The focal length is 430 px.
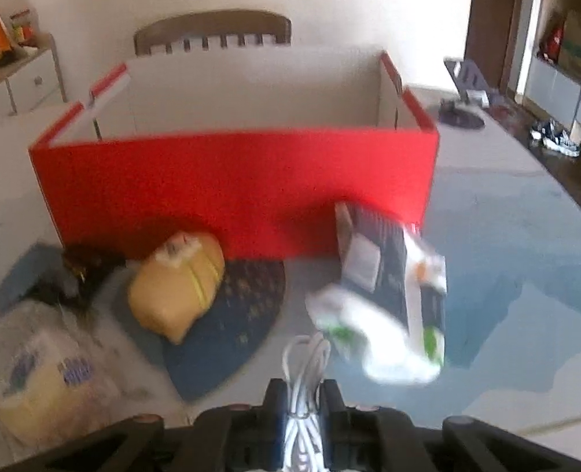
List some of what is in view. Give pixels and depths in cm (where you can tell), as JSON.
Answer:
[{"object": "red box", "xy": [233, 182], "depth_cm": 27.8}, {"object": "coiled white cable", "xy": [305, 402]}]

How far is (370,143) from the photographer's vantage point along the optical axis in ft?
0.845

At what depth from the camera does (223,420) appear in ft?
0.277

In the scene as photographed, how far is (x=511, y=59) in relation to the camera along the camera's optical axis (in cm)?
268.2

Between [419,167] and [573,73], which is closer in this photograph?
[419,167]

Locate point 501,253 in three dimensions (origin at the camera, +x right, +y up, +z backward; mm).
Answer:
(176, -11, -330)

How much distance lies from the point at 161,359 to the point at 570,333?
0.935 feet

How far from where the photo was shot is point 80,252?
0.977ft

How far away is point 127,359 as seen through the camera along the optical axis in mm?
254

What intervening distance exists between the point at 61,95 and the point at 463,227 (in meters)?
1.325

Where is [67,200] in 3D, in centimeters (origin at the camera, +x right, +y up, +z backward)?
(-16.4, 3.0, -28.8)

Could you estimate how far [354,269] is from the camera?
0.718 ft

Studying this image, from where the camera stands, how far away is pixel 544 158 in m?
2.131

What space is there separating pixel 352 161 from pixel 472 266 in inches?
5.28

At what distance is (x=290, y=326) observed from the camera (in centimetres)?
27.4

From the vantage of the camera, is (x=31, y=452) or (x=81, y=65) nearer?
(x=31, y=452)

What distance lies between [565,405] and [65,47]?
57.75 inches

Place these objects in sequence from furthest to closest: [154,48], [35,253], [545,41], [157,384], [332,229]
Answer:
[545,41] → [154,48] → [35,253] → [332,229] → [157,384]
